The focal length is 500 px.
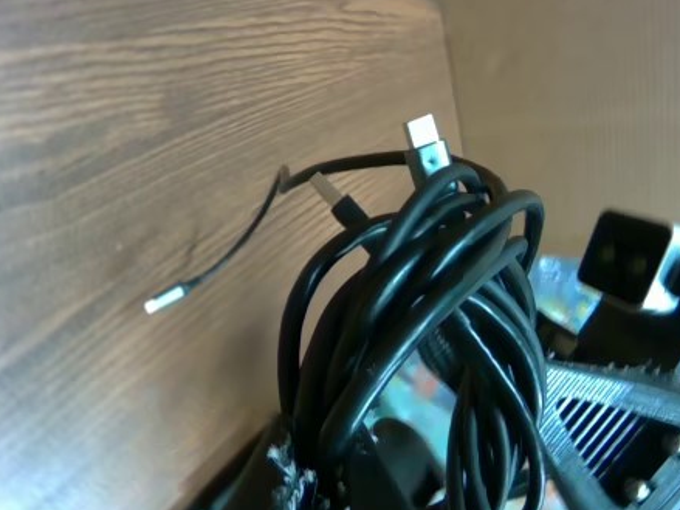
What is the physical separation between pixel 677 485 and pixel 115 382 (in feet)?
1.13

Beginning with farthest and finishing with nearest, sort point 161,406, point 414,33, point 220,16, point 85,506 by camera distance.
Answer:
point 414,33, point 220,16, point 161,406, point 85,506

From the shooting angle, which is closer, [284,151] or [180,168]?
[180,168]

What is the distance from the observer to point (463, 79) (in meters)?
0.79

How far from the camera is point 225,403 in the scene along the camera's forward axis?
0.45 meters

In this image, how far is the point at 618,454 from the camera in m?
0.17

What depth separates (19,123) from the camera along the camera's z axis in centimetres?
31.3

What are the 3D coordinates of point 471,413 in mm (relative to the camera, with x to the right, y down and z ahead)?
(35, 43, 136)

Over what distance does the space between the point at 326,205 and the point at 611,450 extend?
16.52 inches

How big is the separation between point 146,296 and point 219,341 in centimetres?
8.5

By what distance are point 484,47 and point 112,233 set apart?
24.10 inches

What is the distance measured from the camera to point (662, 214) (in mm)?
714

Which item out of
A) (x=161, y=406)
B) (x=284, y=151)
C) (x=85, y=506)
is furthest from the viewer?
(x=284, y=151)

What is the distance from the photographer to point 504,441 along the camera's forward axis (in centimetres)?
13.6

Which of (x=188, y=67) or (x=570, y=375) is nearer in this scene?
(x=570, y=375)

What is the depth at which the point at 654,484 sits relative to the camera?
0.17m

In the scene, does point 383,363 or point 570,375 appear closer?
point 383,363

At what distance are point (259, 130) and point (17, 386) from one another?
0.29 metres

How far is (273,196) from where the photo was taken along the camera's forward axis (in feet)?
1.62

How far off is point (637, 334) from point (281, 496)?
0.23 metres

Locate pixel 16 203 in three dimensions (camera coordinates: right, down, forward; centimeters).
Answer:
(-20.5, -3.2, 31.2)

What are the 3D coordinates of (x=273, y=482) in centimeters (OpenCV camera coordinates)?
(-0.9, 3.1, 6.7)

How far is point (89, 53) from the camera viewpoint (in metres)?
0.35
